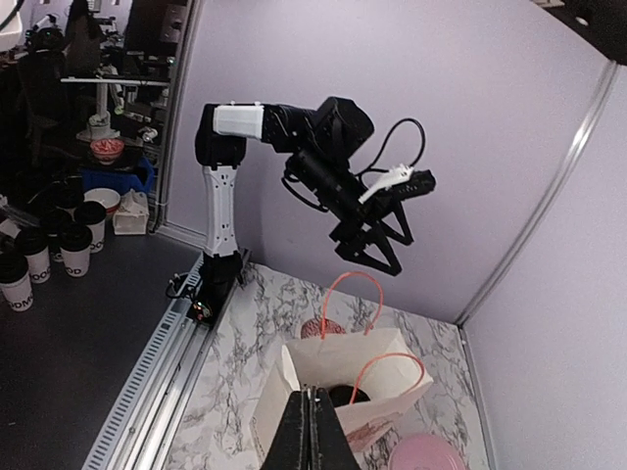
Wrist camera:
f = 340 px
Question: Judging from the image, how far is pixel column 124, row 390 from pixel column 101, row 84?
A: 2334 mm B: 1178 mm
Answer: B

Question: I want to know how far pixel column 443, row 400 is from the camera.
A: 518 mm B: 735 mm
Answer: B

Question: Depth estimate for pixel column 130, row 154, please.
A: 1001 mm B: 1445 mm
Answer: A

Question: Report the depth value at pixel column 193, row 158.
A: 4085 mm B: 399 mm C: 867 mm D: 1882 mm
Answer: C

